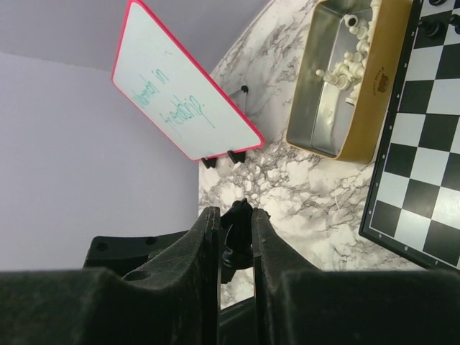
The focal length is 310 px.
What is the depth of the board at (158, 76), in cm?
56.7
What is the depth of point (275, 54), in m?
0.578
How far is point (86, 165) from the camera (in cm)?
80.2
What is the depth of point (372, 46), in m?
0.321
